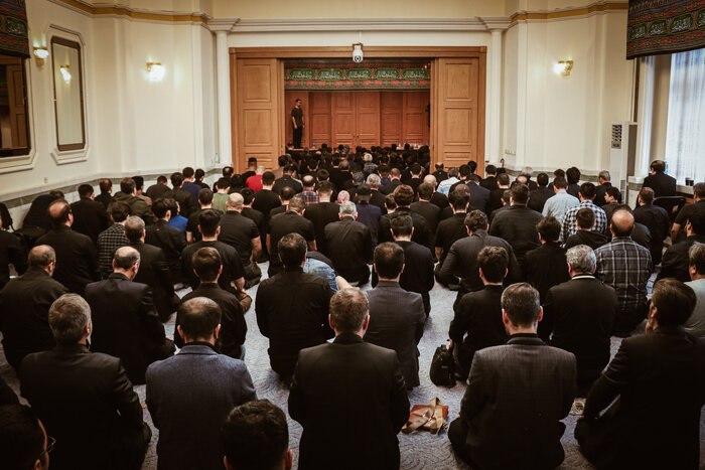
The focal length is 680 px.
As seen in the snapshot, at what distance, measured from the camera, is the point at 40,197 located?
8742 millimetres

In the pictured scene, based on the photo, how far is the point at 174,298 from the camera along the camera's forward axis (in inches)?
259

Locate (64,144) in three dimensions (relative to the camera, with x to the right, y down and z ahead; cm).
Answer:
(-451, -142, 1062)

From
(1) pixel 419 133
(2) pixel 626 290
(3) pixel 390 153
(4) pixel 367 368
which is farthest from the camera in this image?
(1) pixel 419 133

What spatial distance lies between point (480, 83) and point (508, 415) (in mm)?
11744

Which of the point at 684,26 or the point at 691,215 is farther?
the point at 684,26

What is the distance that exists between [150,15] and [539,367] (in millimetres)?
11229

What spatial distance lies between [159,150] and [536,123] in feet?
23.6

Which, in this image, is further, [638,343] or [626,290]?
[626,290]

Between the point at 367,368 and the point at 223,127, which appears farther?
the point at 223,127

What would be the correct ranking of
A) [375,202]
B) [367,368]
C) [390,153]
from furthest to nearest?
[390,153] → [375,202] → [367,368]

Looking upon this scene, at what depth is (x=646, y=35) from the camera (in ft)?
34.0

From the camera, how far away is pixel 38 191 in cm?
949

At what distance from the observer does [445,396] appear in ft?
16.2

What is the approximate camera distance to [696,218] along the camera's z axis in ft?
19.2

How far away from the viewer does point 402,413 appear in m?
3.25

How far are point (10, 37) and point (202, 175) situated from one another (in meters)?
3.14

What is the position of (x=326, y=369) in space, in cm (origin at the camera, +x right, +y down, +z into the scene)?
(-12, 63, 314)

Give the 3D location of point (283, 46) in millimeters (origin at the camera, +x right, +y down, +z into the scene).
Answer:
(-1418, -3871, 13906)

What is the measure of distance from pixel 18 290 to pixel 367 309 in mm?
2905

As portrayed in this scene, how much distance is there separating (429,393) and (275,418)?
3071mm

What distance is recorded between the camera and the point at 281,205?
904cm

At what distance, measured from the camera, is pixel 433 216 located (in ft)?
26.6
